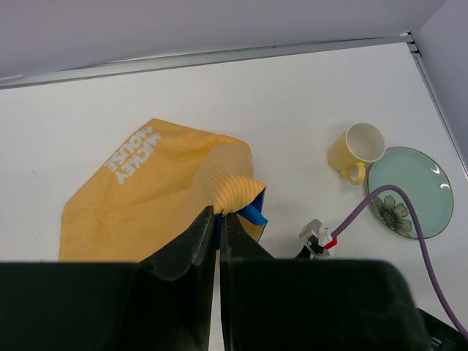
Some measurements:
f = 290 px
Is the yellow cup narrow enough to fit between gripper fingers opened all the way to 60 mm?
A: No
B: Yes
Answer:
A
In the picture, is the teal plate at (406, 168) further left or further right than the orange-yellow cloth at (171, 171)?
A: left
B: right
Answer:
B
Horizontally in the image, is the orange-yellow cloth at (171, 171) on the left or the right of the yellow cup?
A: left
B: right
Answer:
A
